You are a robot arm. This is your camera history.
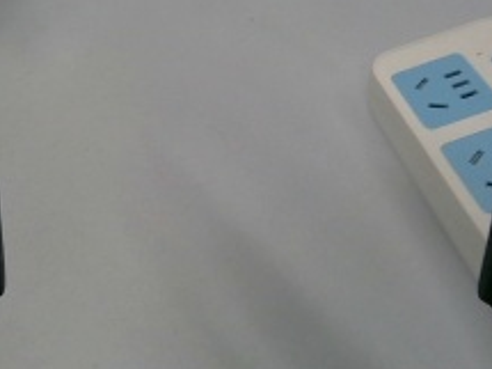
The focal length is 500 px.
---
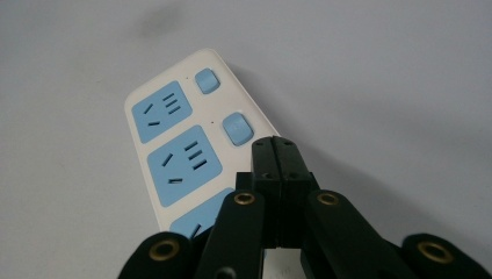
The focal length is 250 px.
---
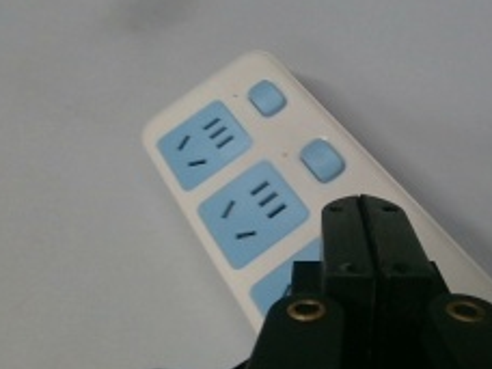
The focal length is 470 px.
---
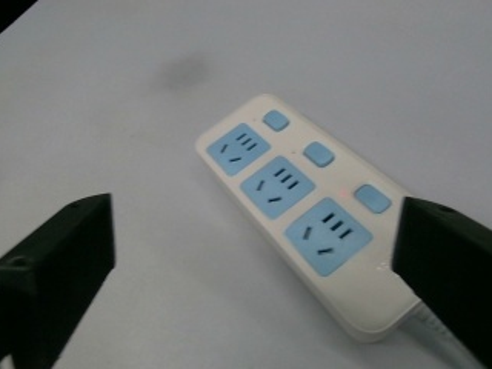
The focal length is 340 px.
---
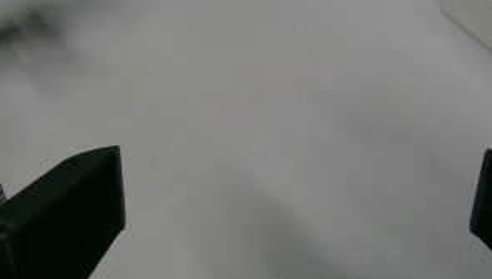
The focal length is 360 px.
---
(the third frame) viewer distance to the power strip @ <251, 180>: 0.183 meters
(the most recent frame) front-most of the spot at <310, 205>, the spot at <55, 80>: the spot at <310, 205>
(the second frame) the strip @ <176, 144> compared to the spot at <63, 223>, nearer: the strip @ <176, 144>
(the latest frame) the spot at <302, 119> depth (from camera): 0.187 meters
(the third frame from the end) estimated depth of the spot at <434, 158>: 0.191 meters
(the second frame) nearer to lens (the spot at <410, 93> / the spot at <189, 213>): the spot at <189, 213>
